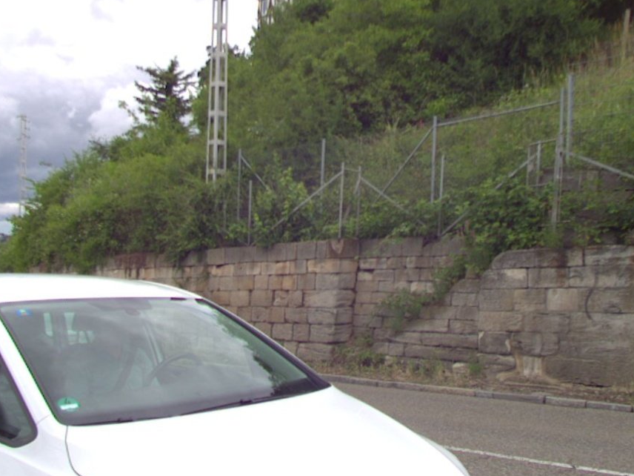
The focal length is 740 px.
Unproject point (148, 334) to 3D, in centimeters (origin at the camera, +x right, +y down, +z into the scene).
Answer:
(-100, 55, 428)

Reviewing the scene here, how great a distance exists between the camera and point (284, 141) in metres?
16.6

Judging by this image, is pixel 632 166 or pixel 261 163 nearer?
pixel 632 166

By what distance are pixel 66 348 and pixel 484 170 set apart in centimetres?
900

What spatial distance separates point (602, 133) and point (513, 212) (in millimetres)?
2223

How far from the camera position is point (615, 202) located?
10.5 metres

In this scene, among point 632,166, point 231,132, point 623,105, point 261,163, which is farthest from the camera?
point 231,132

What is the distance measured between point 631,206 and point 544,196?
117 cm

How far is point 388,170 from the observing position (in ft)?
53.0

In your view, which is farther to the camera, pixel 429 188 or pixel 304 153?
pixel 304 153

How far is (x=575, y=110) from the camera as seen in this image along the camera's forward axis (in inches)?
534

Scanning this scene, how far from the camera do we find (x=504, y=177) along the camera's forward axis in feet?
37.2

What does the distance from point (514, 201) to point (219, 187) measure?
6.60 meters

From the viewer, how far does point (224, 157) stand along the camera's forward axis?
16820 millimetres

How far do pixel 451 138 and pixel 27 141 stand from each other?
79.4ft

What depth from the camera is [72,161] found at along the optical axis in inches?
1036

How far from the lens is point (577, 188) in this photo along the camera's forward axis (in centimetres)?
1115

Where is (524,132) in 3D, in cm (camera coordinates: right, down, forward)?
(394, -195, 1456)

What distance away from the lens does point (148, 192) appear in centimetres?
1721

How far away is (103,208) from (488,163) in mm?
11295

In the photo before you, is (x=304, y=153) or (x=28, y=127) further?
(x=28, y=127)

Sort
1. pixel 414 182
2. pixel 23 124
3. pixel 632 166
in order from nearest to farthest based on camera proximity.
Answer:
pixel 632 166 → pixel 414 182 → pixel 23 124

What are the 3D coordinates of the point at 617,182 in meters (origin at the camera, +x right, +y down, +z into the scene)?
(4.22, -0.74, 10.74)
